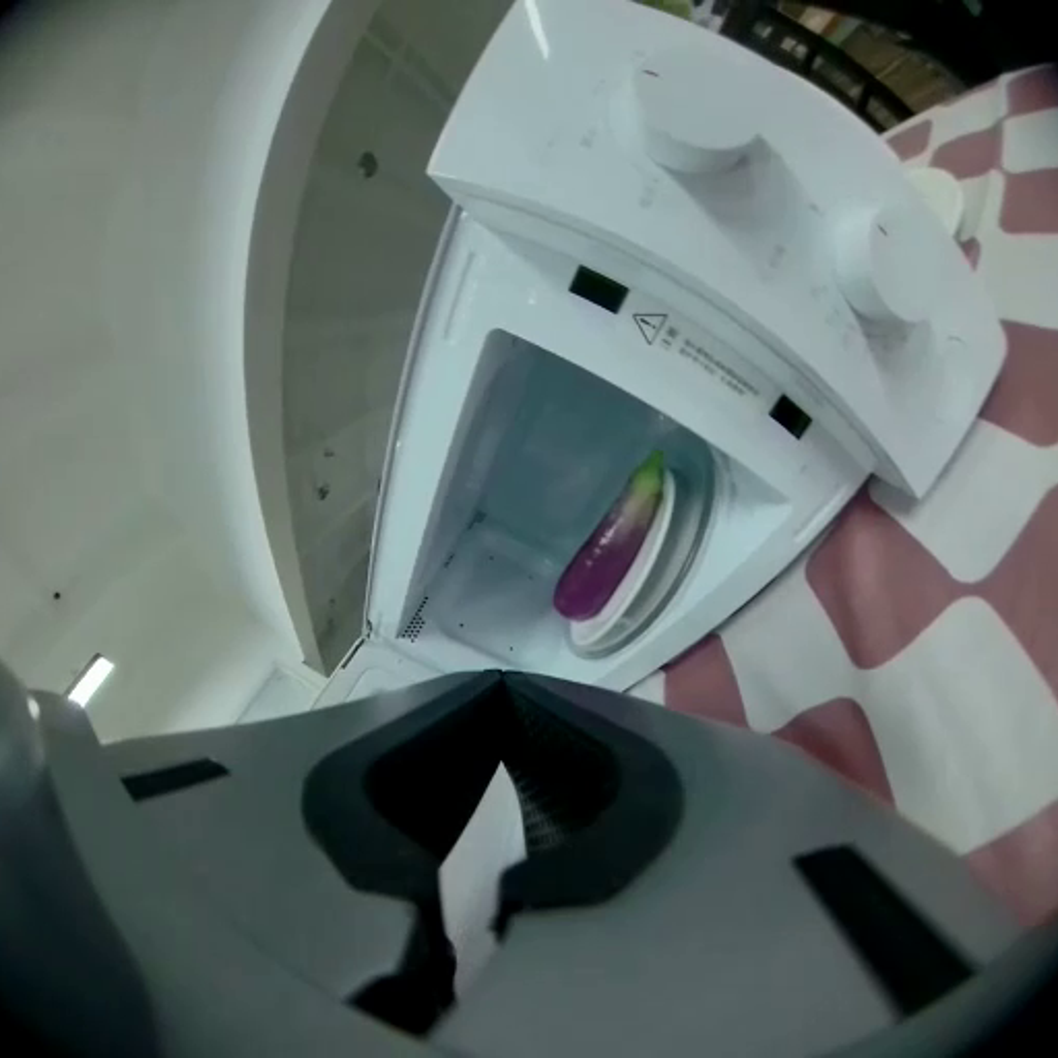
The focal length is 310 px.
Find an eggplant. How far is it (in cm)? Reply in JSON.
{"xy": [604, 556], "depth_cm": 26.6}
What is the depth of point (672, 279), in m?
0.081
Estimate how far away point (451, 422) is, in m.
0.152
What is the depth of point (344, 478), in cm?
323.7
